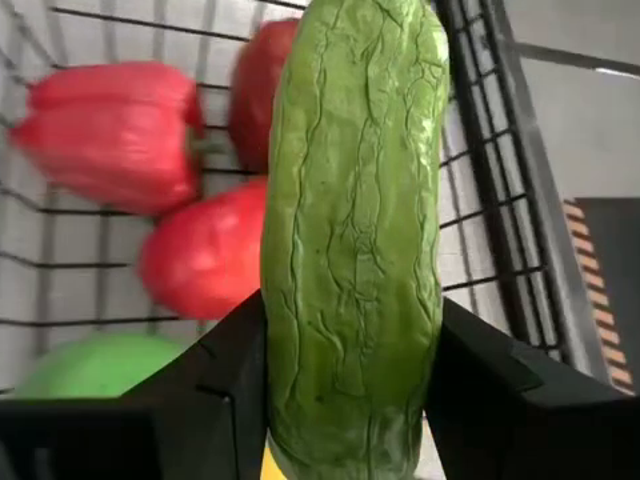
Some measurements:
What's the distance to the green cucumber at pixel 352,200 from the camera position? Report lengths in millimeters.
Roughly 81 mm
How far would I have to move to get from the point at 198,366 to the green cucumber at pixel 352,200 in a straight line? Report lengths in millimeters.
Roughly 39 mm
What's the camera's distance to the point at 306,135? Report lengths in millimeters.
Roughly 84 mm
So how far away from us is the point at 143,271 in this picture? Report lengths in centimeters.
Roughly 19 cm
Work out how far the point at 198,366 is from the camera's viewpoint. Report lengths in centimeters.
Roughly 7 cm
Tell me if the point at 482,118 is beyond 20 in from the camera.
No
